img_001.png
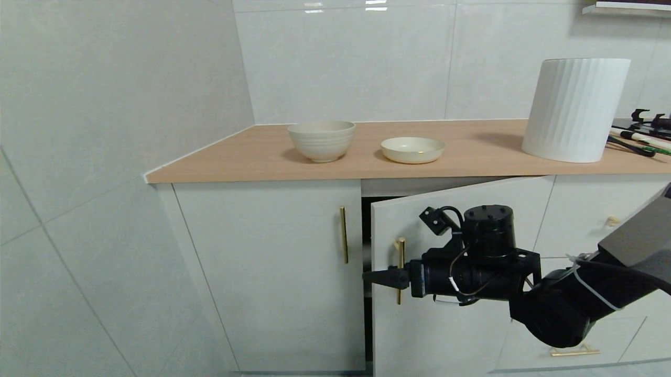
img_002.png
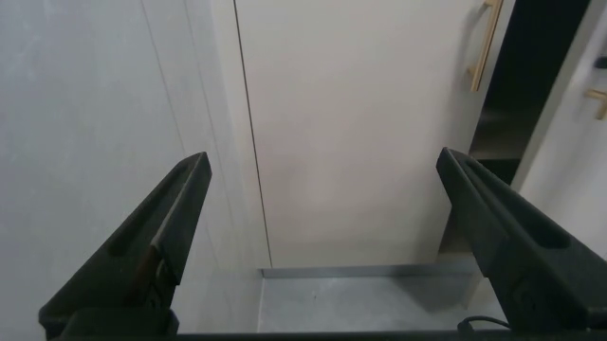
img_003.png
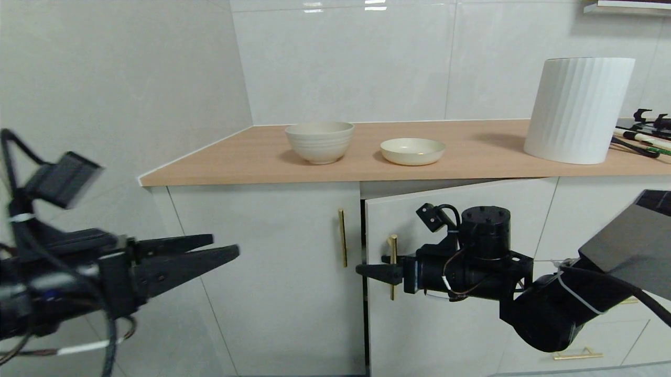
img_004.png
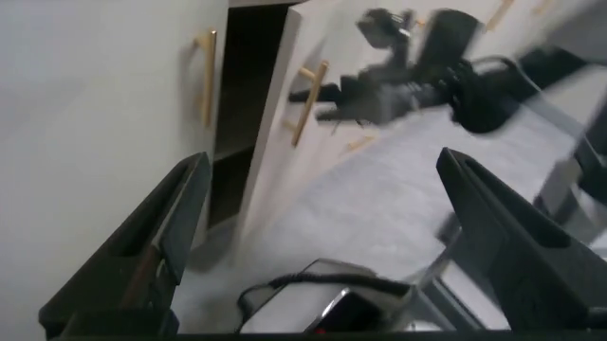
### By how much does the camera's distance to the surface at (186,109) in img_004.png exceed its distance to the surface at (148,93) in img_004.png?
~6.6 cm

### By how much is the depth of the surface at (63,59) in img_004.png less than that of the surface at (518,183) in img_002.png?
34.9 cm

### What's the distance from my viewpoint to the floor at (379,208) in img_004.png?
~117.7 cm

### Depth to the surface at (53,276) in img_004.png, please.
~47.9 cm

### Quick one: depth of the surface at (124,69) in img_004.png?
~32.4 cm

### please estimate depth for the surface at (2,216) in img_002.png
~12.3 cm

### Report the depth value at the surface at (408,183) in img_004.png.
~131.5 cm

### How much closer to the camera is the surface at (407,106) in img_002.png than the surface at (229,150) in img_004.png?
8.9 cm

